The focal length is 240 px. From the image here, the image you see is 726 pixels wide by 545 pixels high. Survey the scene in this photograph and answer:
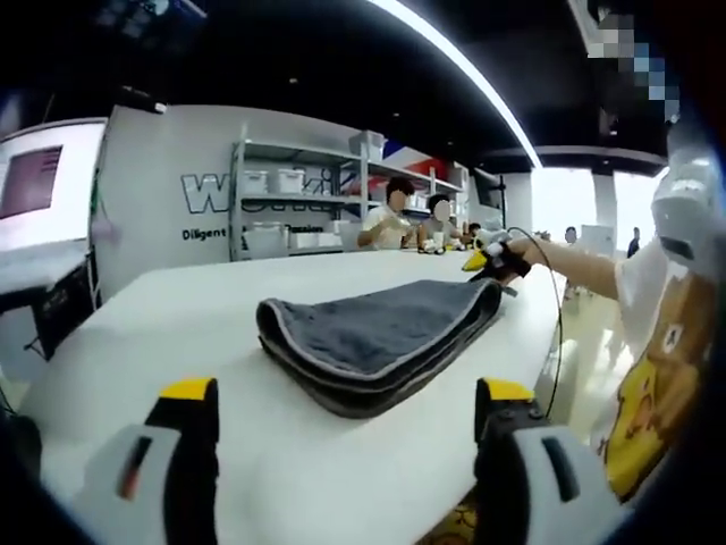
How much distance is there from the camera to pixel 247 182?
2.032 m

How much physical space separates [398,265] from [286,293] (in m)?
0.550

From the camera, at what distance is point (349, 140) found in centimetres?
306.9

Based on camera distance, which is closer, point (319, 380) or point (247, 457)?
point (247, 457)

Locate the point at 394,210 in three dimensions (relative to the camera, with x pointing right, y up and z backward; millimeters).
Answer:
(330, 528, -1985)

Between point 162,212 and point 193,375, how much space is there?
2.659 meters

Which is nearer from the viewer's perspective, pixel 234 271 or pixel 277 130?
pixel 234 271

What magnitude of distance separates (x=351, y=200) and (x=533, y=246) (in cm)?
250.5

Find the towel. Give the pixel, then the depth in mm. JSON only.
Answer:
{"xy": [373, 341], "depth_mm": 215}

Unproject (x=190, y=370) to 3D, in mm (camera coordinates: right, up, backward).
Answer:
(-178, -106, -194)

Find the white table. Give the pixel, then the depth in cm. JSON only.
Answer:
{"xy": [170, 329], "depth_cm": 28.1}

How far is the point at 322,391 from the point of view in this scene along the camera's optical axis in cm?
17.4

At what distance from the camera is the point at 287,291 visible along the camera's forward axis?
539 mm

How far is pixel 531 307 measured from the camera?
15.03 inches

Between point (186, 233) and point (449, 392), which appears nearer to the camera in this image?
point (449, 392)

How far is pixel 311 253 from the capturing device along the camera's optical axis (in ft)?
8.631

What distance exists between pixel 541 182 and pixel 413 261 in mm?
5793

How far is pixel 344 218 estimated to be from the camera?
340.7cm

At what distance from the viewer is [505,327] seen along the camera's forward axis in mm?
304
